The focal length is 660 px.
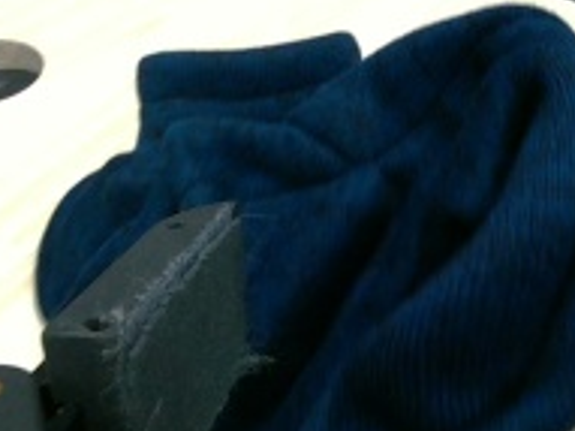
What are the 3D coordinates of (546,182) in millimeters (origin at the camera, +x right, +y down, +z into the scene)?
(42, -5, 101)

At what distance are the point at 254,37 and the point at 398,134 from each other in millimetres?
212

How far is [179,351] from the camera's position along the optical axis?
8.1 centimetres

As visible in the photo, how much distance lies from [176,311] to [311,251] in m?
0.086

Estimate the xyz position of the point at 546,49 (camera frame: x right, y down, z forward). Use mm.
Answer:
(47, -30, 112)

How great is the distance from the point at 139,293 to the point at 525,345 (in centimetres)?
6.5

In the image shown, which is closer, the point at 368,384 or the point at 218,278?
the point at 218,278

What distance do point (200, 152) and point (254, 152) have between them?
1.5 cm

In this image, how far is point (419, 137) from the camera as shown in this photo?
16.1 centimetres

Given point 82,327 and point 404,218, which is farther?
point 404,218

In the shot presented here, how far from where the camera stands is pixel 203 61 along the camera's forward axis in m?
0.228

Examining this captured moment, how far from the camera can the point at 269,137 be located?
0.179 m

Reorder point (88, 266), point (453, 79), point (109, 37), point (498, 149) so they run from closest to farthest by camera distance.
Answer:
1. point (498, 149)
2. point (453, 79)
3. point (88, 266)
4. point (109, 37)

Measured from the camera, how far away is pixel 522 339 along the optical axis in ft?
0.346

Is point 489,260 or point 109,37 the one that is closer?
point 489,260

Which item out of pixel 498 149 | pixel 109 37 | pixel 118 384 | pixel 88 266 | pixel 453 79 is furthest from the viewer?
pixel 109 37

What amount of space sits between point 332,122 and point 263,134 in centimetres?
2.0

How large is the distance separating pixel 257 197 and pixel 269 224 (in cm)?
1.1

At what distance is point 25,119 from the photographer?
1.050 ft

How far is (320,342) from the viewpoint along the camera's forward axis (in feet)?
0.547

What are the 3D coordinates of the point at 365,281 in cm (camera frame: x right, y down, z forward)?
(1.9, 1.6, 16.0)

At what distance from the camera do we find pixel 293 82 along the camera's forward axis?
22.4cm

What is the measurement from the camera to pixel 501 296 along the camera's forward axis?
104 millimetres
